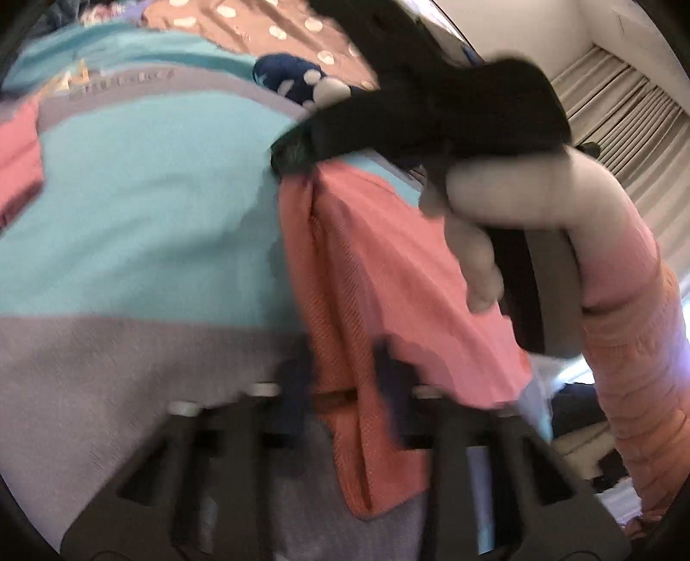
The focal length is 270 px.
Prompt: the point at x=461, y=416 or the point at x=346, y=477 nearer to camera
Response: The point at x=461, y=416.

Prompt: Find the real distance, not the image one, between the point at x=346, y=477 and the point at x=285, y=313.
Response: 8.3 centimetres.

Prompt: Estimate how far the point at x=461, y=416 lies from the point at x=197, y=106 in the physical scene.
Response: 29.3 centimetres.

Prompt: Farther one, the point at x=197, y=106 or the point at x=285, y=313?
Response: The point at x=197, y=106.

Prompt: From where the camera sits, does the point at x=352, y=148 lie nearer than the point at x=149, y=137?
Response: Yes.

